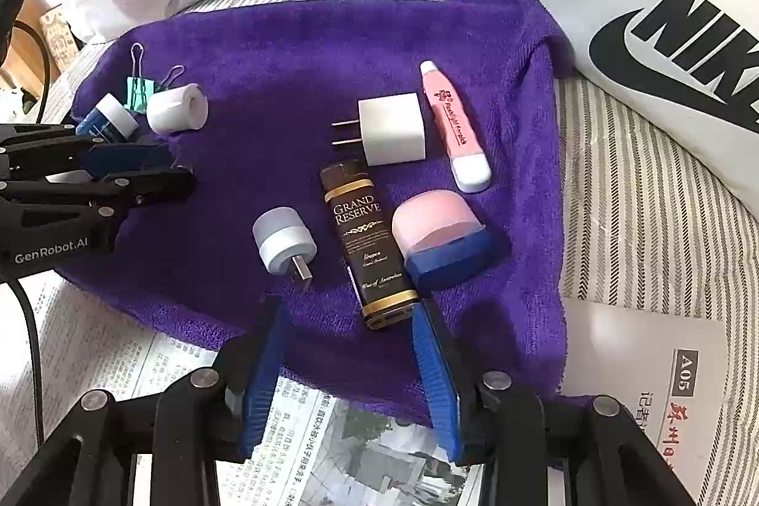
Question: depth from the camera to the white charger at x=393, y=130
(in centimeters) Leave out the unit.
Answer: 16.3

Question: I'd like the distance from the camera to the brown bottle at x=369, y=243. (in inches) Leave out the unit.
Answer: 6.1

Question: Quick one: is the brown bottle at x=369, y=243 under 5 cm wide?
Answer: yes

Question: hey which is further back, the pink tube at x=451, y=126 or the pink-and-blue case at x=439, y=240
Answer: pink tube

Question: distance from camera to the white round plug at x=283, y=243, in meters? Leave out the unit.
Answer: 0.148

